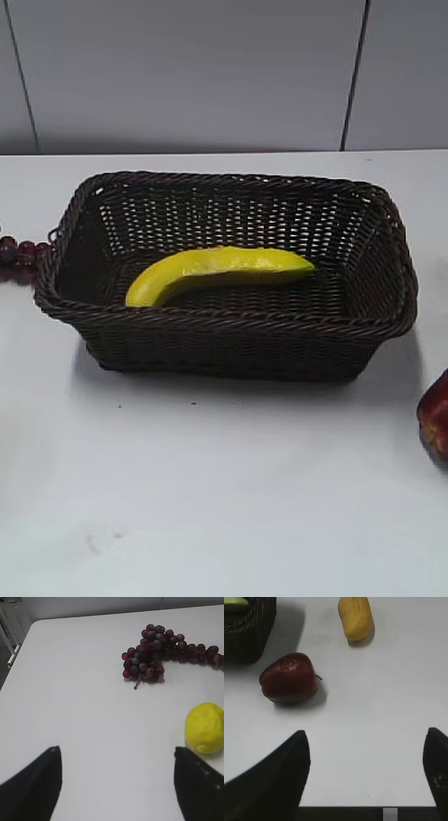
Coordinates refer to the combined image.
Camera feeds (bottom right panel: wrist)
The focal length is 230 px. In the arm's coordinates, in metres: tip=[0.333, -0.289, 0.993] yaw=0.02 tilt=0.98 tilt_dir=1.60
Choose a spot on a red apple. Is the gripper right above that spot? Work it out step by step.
Red apple: at (289, 677)
Where the gripper would land: (368, 803)
Offset right in the picture: about -0.104 m
Offset up in the picture: about 0.147 m
Picture right, in the arm's axes = (cos(yaw), sin(yaw)) = (cos(0.02), sin(0.02)) = (1.000, 0.020)
Picture up, in the arm's axes = (-sin(yaw), cos(yaw)) = (-0.020, 1.000)
Move = offset right * picture right + offset up * picture up = -0.104 * (1.000, 0.020) + 0.147 * (-0.020, 1.000) = (-0.107, 0.145) m
Goal = tip + move = (0.333, -0.289) + (-0.107, 0.145) = (0.226, -0.144) m
Length of the move = sqrt((-0.107)^2 + 0.145^2) = 0.180 m
Lined up (within 0.02 m)? 0.180 >= 0.02, so no
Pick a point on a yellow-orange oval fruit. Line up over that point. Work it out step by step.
Yellow-orange oval fruit: at (355, 617)
Where the gripper would land: (368, 803)
Offset right in the picture: about -0.018 m
Offset up in the picture: about 0.283 m
Picture right, in the arm's axes = (cos(yaw), sin(yaw)) = (cos(0.02), sin(0.02)) = (1.000, 0.020)
Picture up, in the arm's axes = (-sin(yaw), cos(yaw)) = (-0.020, 1.000)
Move = offset right * picture right + offset up * picture up = -0.018 * (1.000, 0.020) + 0.283 * (-0.020, 1.000) = (-0.024, 0.283) m
Goal = tip + move = (0.333, -0.289) + (-0.024, 0.283) = (0.309, -0.006) m
Length of the move = sqrt((-0.024)^2 + 0.283^2) = 0.284 m
Lined up already (within 0.02 m)? 0.284 >= 0.02, so no
